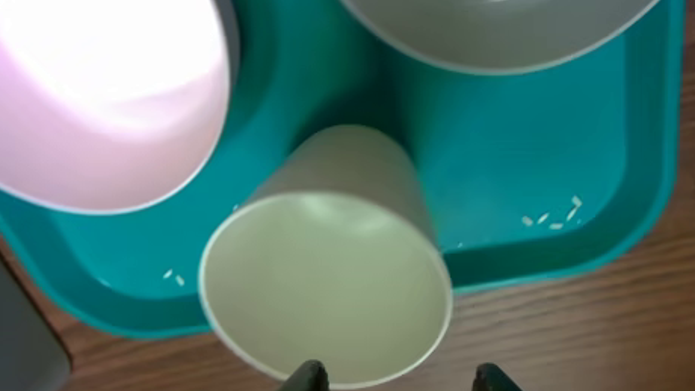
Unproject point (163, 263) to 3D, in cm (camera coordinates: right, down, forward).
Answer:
(-9.2, 3.5, 25.9)

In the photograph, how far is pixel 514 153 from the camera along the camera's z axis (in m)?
0.210

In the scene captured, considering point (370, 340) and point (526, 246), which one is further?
point (526, 246)

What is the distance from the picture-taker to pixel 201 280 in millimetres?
150

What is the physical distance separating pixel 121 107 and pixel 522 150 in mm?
173

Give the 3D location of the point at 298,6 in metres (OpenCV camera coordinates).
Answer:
(-0.018, -0.073, 0.194)

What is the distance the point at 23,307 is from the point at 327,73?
0.706ft

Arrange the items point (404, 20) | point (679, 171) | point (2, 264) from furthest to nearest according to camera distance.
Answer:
point (2, 264) > point (679, 171) > point (404, 20)

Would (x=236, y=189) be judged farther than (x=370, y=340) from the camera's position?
Yes

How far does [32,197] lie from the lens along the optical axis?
0.629 feet

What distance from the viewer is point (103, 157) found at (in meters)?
0.209

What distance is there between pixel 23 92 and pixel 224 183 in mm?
84

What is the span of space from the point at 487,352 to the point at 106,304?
206 mm

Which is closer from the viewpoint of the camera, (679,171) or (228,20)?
(228,20)

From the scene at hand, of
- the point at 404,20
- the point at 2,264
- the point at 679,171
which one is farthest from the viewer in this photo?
the point at 2,264

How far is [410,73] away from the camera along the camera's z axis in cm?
20.0

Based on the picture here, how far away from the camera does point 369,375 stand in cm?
16.1

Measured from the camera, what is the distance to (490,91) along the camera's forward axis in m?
0.199

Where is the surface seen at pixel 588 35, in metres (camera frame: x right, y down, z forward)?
(0.076, -0.051, 0.149)

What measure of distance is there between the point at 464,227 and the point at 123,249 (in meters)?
0.171

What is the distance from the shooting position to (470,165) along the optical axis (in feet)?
0.705

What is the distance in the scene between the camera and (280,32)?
19.9 cm

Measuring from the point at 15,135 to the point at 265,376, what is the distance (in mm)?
179
